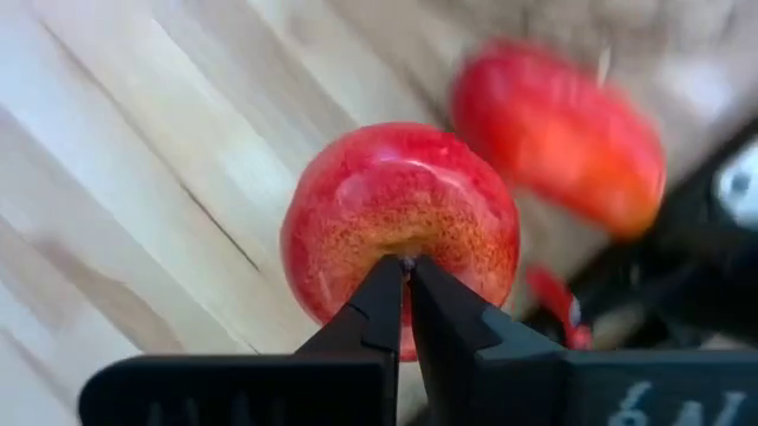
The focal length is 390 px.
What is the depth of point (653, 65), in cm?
22.7
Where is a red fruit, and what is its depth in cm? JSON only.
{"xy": [400, 225], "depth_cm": 10.7}
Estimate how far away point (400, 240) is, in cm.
10.7
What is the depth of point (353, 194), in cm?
10.6
